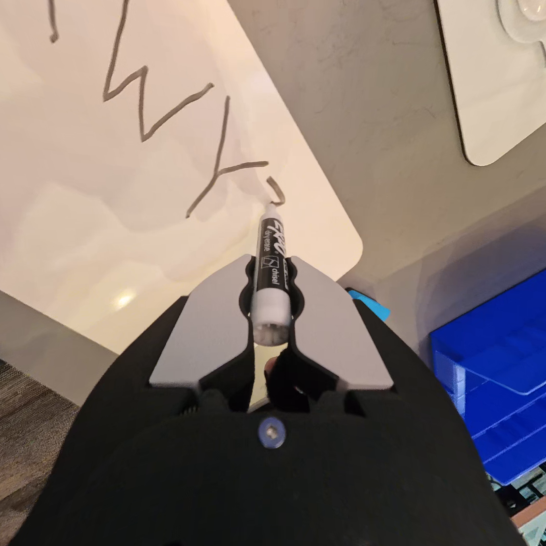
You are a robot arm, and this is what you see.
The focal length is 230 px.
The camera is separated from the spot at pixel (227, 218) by 177 mm.
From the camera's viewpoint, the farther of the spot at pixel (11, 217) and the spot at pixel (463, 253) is the spot at pixel (463, 253).
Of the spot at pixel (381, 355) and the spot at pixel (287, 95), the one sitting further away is the spot at pixel (287, 95).
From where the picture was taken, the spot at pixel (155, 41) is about 129 mm away.
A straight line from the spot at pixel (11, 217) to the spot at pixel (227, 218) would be 132 mm long.
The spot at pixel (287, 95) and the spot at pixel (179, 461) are 196 mm apart.
